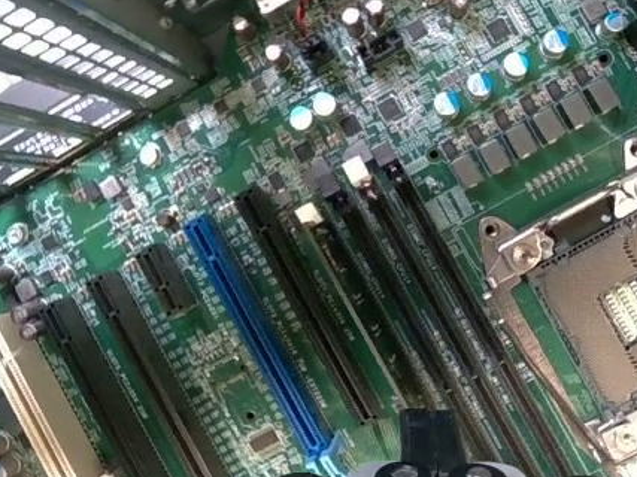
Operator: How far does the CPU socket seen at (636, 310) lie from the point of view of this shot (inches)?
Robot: Roughly 7.5 in.
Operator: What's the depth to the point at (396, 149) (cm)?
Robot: I'd say 20.4 cm.
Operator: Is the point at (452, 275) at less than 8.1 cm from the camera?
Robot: No.
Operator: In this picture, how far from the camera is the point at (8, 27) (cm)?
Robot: I'd say 13.2 cm.
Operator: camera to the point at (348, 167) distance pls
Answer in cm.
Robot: I'd estimate 18.8 cm.
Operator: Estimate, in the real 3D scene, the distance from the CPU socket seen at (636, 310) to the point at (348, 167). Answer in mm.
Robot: Around 110 mm.
